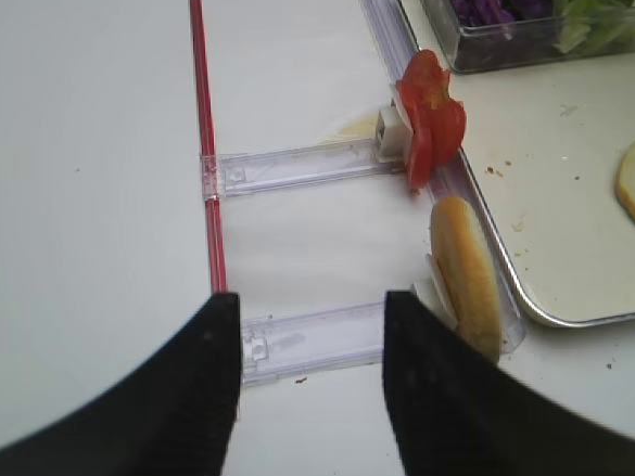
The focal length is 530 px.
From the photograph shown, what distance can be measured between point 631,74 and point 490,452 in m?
0.461

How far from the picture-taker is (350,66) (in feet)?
1.444

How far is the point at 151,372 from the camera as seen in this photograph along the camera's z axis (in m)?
0.082

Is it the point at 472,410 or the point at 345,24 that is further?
the point at 345,24

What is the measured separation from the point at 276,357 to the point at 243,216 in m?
0.101

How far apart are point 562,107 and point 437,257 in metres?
0.203

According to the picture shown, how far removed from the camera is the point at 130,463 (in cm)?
5.7

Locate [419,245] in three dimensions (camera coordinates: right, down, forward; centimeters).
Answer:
(6.8, 0.5, 35.5)

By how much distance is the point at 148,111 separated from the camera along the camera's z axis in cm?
41.2

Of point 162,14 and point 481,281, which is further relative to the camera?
point 162,14

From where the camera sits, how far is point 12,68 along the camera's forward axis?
0.434 metres

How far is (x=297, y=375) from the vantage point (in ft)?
1.020

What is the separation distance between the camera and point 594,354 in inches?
12.64

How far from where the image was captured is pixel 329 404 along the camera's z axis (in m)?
0.303

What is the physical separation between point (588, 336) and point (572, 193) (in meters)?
0.102

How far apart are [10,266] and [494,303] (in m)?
0.297

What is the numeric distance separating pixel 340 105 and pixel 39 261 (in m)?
0.243

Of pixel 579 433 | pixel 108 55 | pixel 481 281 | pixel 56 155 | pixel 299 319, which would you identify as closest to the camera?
pixel 579 433

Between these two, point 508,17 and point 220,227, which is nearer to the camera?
point 220,227

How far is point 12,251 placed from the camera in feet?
1.153

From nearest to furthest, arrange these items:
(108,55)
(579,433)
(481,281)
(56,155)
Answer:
(579,433) → (481,281) → (56,155) → (108,55)

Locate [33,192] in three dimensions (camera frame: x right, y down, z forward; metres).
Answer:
(-0.201, -0.032, 0.375)

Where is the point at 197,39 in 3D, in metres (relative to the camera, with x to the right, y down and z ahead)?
(-0.104, -0.171, 0.450)
